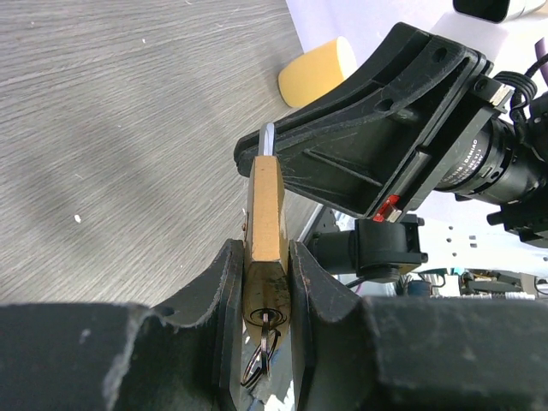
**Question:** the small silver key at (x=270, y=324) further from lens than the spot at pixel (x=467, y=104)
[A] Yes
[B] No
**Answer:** [B]

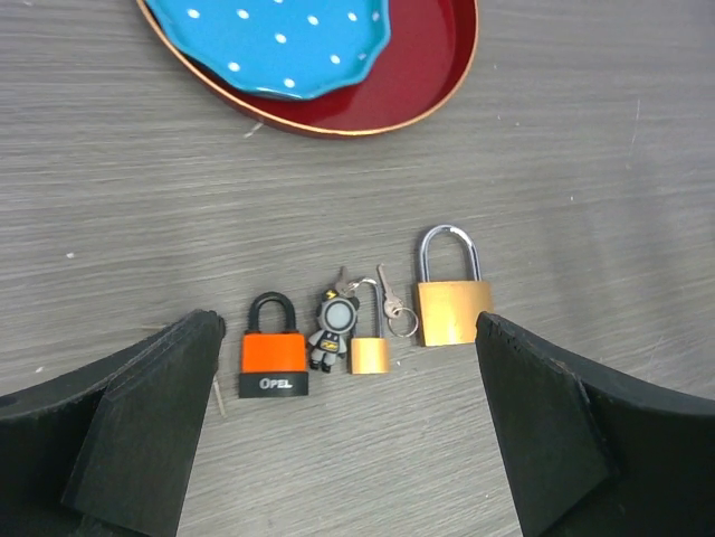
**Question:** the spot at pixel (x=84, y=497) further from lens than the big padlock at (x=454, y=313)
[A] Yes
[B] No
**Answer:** [B]

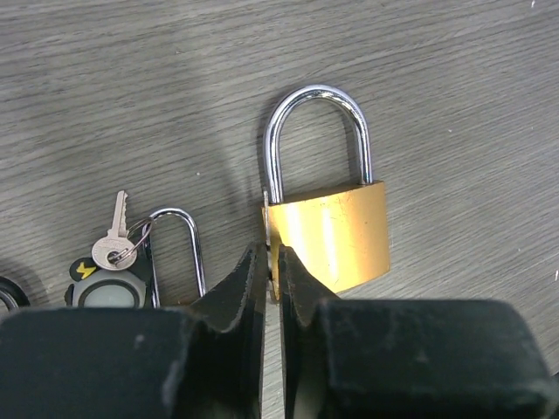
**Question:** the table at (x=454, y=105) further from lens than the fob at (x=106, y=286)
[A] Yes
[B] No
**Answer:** [A]

